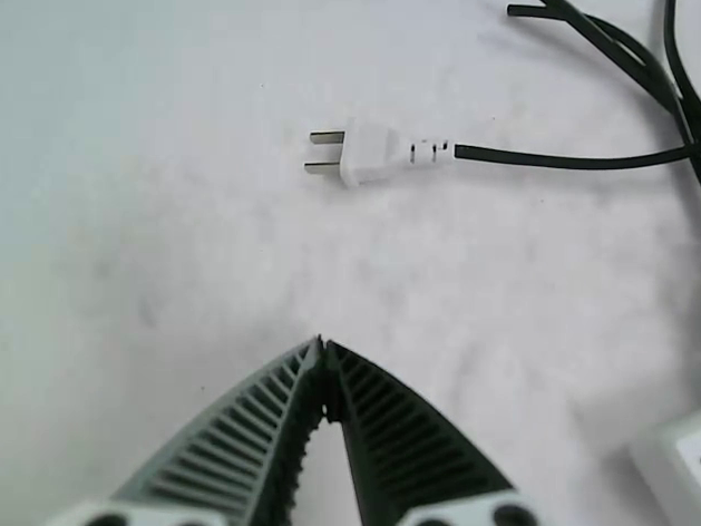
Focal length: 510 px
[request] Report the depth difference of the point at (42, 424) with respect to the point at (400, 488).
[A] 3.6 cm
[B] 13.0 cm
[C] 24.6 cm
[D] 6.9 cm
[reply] [D]
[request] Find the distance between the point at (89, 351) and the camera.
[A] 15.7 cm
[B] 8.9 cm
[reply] [A]
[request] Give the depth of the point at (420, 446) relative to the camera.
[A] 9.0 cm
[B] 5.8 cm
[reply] [A]
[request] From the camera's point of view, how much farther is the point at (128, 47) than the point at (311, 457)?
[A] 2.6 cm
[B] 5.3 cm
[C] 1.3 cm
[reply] [B]
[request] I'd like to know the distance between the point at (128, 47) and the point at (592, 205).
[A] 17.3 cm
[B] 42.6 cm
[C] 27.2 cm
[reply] [A]
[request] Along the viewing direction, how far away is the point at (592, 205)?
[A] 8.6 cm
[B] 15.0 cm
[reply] [B]
